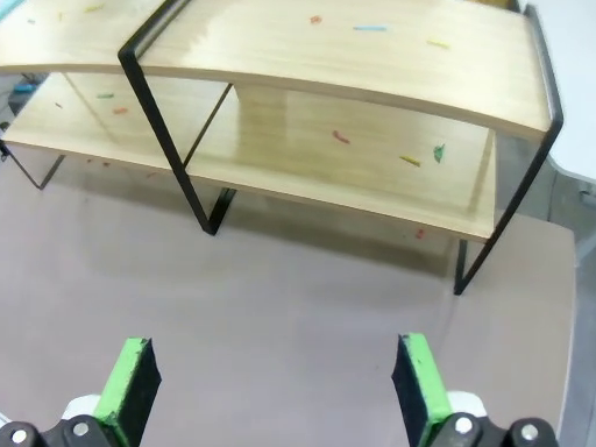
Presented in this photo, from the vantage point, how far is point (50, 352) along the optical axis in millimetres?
585

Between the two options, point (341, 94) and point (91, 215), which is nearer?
point (341, 94)

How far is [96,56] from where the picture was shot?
409 mm

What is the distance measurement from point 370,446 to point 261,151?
417 millimetres

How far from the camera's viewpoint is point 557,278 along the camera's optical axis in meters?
0.590

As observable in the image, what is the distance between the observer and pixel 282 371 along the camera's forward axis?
558 millimetres

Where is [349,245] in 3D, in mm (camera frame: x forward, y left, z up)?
(651, -81, -33)

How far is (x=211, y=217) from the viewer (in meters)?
0.691

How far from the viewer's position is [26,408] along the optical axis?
1.755 feet

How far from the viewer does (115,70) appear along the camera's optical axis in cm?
40.4

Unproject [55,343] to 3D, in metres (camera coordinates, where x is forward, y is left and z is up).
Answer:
(0.592, 0.397, -0.198)

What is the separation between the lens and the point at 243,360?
0.570m

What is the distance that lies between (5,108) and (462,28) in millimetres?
2266

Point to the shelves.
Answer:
[362,55]

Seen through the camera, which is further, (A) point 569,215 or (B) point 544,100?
(A) point 569,215

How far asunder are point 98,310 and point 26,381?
183 millimetres

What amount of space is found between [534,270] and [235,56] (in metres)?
0.546

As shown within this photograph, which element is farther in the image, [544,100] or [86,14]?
[86,14]
